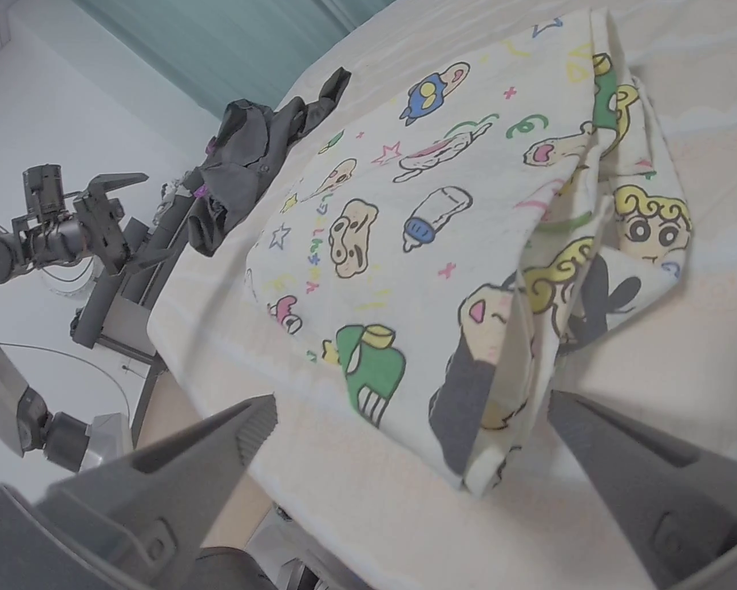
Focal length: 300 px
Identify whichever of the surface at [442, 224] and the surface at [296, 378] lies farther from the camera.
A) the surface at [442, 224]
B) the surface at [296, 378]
B
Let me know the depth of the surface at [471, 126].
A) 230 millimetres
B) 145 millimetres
B
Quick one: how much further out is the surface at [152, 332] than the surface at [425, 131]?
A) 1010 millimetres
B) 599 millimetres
B
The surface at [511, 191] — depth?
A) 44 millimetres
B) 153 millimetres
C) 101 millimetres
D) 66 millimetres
C
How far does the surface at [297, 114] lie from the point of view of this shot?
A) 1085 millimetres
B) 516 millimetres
B
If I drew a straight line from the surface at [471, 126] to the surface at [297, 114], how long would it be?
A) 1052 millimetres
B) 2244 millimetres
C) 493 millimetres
C
